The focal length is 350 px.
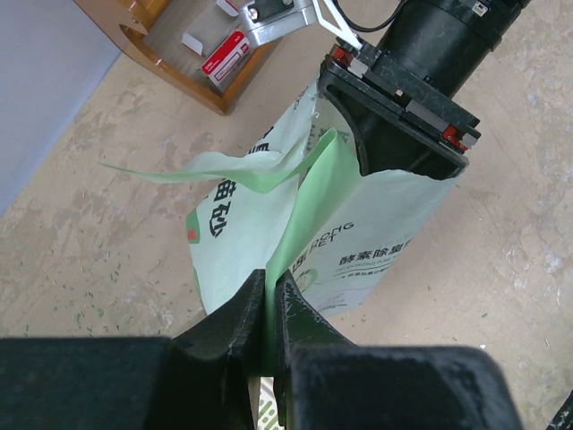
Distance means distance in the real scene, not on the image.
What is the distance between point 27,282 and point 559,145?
702 millimetres

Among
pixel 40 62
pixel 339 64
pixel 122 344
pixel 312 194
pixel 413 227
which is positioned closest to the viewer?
pixel 122 344

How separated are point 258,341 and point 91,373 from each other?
0.07 metres

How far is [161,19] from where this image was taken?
1.582ft

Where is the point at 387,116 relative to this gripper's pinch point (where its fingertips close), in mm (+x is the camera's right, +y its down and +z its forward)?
(62, -82, 48)

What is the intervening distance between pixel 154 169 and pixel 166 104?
0.09 meters

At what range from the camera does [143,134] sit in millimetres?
475

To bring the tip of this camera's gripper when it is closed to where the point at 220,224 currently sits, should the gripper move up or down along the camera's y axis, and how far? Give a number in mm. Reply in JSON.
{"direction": "up", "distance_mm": 20}

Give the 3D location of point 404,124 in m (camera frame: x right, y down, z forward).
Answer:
(0.065, -0.054, 0.199)

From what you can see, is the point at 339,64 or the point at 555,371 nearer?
the point at 339,64

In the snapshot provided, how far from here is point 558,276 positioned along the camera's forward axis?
0.39 metres

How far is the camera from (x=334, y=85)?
191 mm

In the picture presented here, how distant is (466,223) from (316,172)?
33.4cm

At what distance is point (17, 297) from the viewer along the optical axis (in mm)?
469

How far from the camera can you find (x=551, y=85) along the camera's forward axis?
1.364 ft

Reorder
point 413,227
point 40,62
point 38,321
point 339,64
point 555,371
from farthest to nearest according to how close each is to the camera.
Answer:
1. point 38,321
2. point 40,62
3. point 555,371
4. point 413,227
5. point 339,64

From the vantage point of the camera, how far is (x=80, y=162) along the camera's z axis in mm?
483

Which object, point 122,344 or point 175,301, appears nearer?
point 122,344

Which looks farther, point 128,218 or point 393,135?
point 128,218

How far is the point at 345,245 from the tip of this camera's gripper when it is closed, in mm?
82

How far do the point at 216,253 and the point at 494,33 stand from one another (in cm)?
21.1

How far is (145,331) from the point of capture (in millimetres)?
441

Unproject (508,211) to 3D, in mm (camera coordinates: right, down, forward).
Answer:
(255, -7, 405)

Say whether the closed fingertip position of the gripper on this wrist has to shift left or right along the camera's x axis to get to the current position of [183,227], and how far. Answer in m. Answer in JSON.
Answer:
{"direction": "left", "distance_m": 0.131}

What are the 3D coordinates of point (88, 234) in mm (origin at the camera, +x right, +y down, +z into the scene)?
(-274, 22, 467)

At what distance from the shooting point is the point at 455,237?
0.41 metres

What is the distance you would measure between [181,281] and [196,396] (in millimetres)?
421
